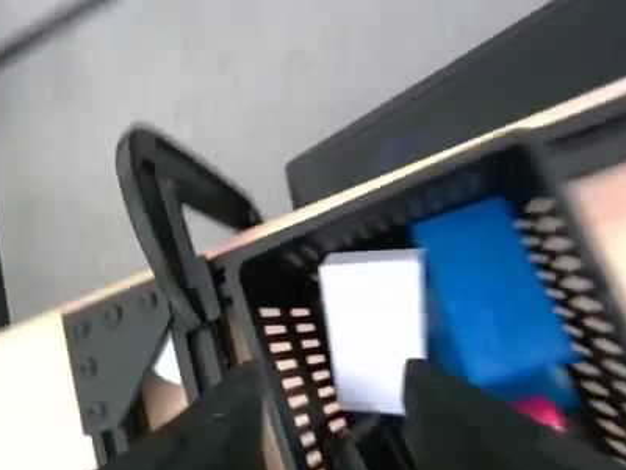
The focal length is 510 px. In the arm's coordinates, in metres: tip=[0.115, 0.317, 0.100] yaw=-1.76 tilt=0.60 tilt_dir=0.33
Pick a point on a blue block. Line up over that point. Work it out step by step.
Blue block: at (492, 298)
Going straight down, the gripper lands at: (383, 373)
Error right in the picture ≈ 0.038 m
Error up in the picture ≈ 0.025 m
Picture right, in the arm's axes = (cos(yaw), sin(yaw)) = (cos(-1.76), sin(-1.76)) = (-0.188, -0.982)
Picture up, in the arm's axes = (-sin(yaw), cos(yaw)) = (0.982, -0.188)
Move = error right × picture right + error up × picture up = 0.038 × (-0.188, -0.982) + 0.025 × (0.982, -0.188) = (0.017, -0.042) m
New position = tip + move = (0.115, 0.317) + (0.017, -0.042) = (0.132, 0.275) m
Distance to move = √(0.017² + (-0.042)²) = 0.045 m
Lined up already (within 0.02 m)? 0.045 ≥ 0.02, so no
